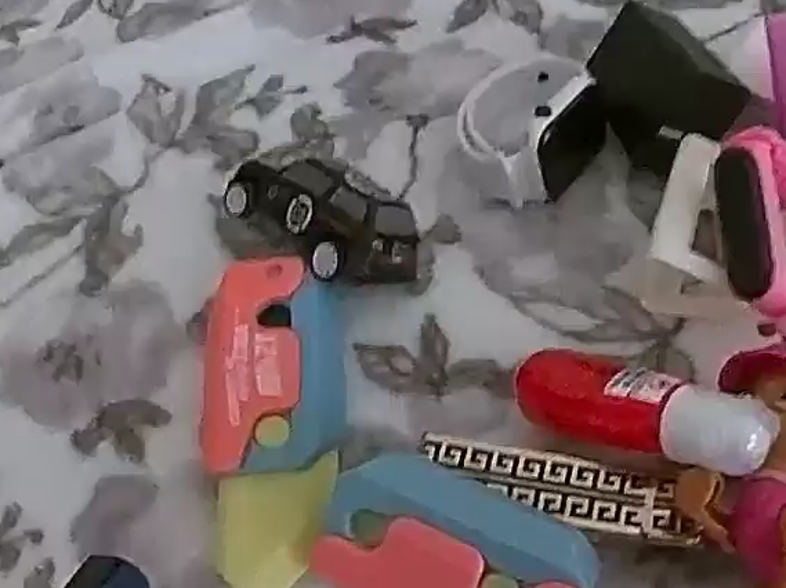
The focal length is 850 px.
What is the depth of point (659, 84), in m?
0.277
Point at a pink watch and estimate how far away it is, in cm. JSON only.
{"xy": [767, 174], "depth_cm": 23.8}
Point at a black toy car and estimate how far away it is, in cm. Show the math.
Location: (359, 236)
Edge pixels: (306, 254), (351, 178)
Size in the image = √((351 - 306)² + (254 - 178)²) = 88 px
True size ≈ 2.8 cm
Distance from the camera = focal length · true size / size in the image = 850 · 2.8 / 88 = 27.0 cm
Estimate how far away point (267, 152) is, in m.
0.318
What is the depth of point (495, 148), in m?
0.288
